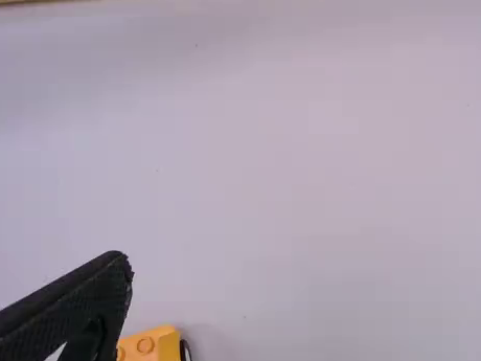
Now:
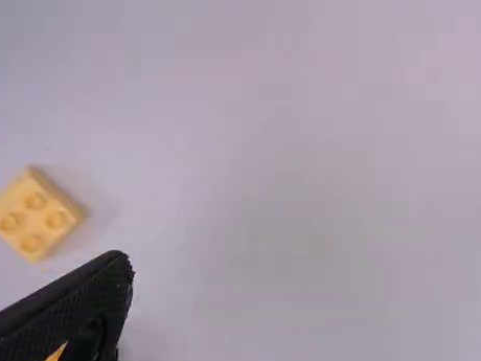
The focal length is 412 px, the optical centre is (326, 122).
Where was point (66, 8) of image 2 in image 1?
[194, 77]
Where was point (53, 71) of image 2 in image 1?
[178, 120]
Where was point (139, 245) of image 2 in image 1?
[228, 262]
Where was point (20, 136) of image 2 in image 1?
[147, 165]
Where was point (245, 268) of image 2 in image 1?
[319, 294]
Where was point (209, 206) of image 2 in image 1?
[290, 235]
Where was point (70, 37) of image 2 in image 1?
[194, 96]
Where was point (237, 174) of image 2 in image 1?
[316, 210]
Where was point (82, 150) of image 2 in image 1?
[191, 179]
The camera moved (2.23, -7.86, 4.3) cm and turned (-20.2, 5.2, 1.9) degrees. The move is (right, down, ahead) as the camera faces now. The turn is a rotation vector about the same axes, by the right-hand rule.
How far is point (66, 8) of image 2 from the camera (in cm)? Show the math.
In image 1: (194, 77)
Lens distortion: small
Without the rotation = (194, 77) rotated by (20.2, -5.2, -1.9) degrees = (129, -82)
Parallax in y = -82 - 8 = -90 px
Pixels from centre = -82 - 122 = -204 px
Depth = (focal length × move down - pixels from centre × move ahead) / parallax = (412 × (-7.86) - (-204) × 4.3) / (-90) = (-3238.32 - (-877.2)) / (-90) = -2361.12 / (-90) = 26.2 cm
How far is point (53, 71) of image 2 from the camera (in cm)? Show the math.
In image 1: (178, 120)
Lens distortion: small
Without the rotation = (178, 120) rotated by (20.2, -5.2, -1.9) degrees = (120, -29)
Parallax in y = -29 - 71 = -100 px
Pixels from centre = -29 - 122 = -151 px
Depth = (focal length × move down - pixels from centre × move ahead) / parallax = (412 × (-7.86) - (-151) × 4.3) / (-100) = (-3238.32 - (-649.3)) / (-100) = -2589.02 / (-100) = 25.9 cm
